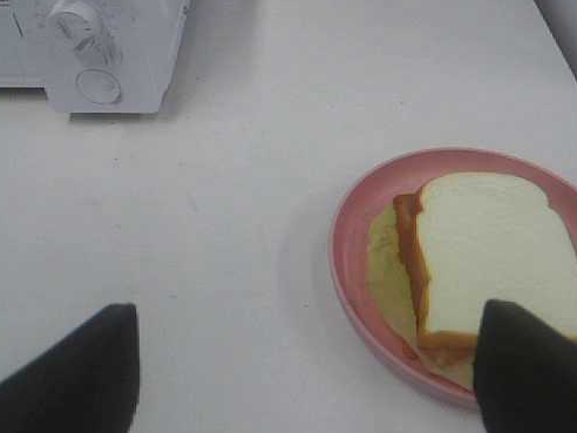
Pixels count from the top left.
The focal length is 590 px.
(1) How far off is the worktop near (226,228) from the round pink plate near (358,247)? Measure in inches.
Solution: 4.1
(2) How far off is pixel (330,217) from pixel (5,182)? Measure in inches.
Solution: 10.6
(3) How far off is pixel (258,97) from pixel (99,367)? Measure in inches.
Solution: 18.9
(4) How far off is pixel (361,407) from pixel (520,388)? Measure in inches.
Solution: 10.8
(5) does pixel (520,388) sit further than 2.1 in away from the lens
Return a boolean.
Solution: true
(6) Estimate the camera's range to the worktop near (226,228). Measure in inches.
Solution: 17.9
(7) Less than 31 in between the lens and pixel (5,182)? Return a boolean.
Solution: true
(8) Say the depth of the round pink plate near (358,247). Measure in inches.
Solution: 16.5
